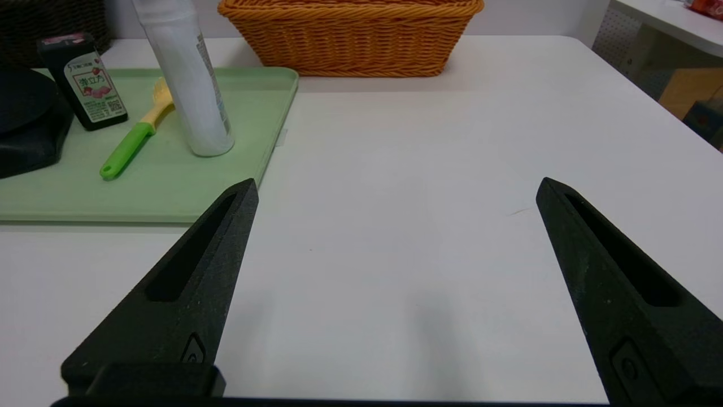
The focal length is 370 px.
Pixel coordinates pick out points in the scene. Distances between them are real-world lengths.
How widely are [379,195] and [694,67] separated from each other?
35.39 inches

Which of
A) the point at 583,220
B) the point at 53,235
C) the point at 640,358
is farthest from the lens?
the point at 53,235

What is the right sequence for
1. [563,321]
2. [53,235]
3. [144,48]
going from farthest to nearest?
1. [144,48]
2. [53,235]
3. [563,321]

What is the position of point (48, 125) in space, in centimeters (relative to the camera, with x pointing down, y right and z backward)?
(-7.4, -29.1, -33.5)

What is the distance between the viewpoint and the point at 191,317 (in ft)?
0.240

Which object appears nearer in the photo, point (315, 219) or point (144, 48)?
point (315, 219)

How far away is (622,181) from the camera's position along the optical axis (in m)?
0.294

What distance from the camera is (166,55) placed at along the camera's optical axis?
0.865ft

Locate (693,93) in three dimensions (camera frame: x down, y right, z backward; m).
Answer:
(-0.438, 1.280, -1.413)

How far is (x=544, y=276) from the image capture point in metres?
0.227

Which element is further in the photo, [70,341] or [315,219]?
[315,219]

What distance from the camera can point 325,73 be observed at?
454mm

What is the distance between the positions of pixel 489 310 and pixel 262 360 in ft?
0.421

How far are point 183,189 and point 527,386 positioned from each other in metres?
0.274

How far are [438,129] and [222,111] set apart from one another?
0.200m

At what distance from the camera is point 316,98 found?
415mm

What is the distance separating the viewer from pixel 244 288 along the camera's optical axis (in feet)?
0.737

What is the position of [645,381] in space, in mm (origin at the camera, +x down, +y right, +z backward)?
(33, 53, -68)

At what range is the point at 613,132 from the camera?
0.349 m

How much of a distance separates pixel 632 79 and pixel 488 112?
662mm

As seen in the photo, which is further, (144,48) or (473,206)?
(144,48)

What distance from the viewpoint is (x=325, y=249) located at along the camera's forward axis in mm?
247

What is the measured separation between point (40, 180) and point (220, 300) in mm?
327
